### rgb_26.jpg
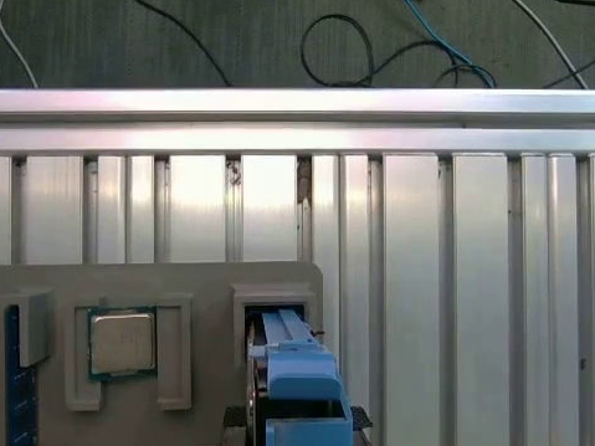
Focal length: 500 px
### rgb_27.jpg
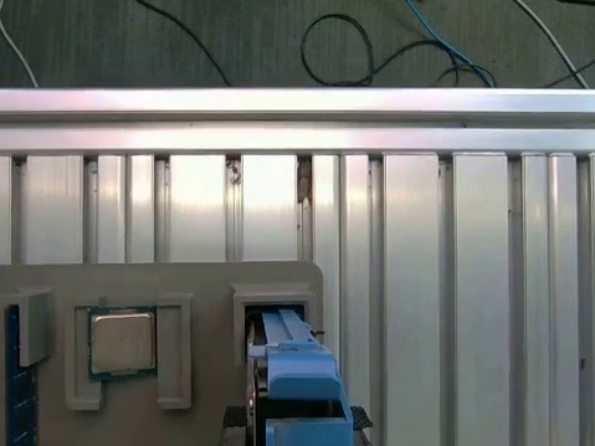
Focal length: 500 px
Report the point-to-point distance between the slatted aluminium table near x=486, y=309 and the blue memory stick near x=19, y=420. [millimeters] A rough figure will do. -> They're about 257 mm apart.
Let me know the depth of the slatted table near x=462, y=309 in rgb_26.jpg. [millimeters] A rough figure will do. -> Roughly 285 mm.
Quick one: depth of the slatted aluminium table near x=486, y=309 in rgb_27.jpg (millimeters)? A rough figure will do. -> Roughly 286 mm.
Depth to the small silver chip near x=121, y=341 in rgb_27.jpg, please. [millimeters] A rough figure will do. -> Roughly 248 mm.
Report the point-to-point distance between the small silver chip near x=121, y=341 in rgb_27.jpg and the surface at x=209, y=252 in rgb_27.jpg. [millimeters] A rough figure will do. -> About 66 mm.
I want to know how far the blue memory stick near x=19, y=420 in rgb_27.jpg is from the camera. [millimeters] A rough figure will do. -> About 233 mm from the camera.
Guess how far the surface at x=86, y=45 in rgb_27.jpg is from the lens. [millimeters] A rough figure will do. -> Approximately 1097 mm.
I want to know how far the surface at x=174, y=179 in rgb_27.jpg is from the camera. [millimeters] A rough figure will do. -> It's about 273 mm away.
